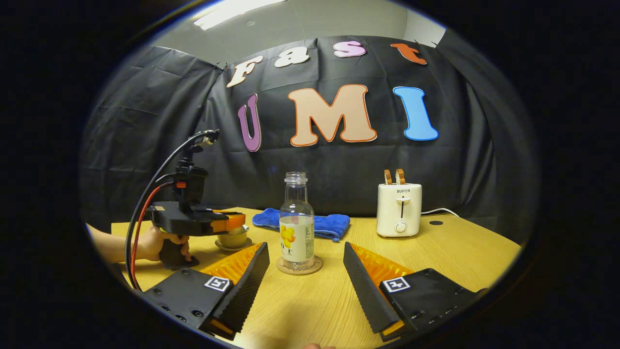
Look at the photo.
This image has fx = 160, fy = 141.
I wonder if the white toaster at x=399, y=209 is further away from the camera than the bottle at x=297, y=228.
yes

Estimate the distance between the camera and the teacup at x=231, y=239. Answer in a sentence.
Its depth is about 0.305 m.

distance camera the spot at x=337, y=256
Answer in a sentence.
The spot at x=337, y=256 sits about 0.315 m away.

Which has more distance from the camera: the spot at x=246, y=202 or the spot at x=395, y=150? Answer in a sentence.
The farther one is the spot at x=246, y=202.

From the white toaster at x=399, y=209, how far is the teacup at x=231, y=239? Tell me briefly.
Straight line: 0.435 m.

